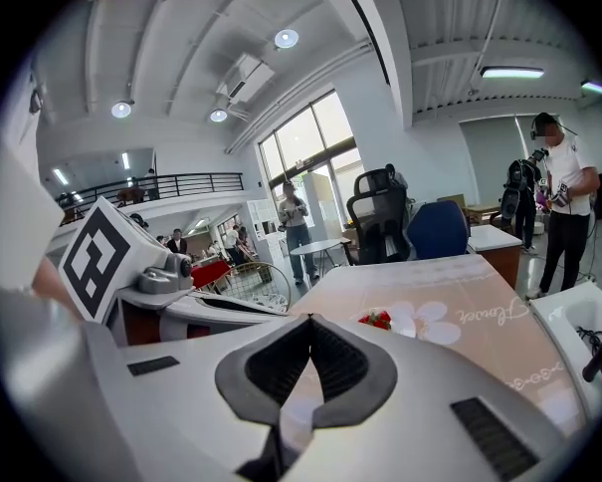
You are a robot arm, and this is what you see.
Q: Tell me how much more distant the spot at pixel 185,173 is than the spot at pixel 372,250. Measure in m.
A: 3.15 m
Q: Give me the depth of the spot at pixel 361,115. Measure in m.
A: 2.98 m
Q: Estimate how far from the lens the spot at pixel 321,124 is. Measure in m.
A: 3.93 m
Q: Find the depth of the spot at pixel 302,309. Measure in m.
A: 0.46 m
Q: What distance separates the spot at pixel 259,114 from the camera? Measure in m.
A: 4.20 m
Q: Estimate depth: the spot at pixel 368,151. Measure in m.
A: 3.19 m
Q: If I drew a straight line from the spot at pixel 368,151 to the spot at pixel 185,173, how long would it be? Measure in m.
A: 5.86 m
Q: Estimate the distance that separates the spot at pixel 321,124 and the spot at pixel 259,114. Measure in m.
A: 2.26 m
